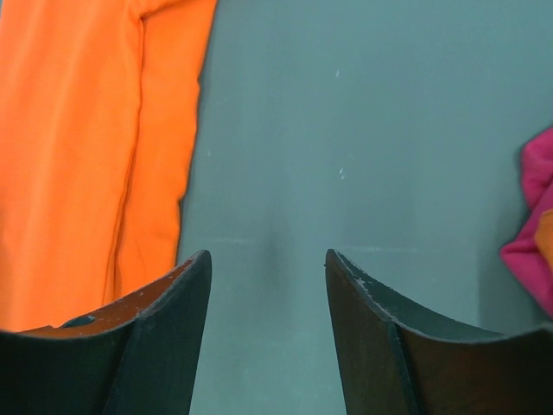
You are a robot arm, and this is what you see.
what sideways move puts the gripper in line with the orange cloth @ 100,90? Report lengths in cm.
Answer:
It's 14.3 cm left.
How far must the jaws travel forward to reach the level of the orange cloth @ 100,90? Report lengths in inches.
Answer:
7.0 in more.
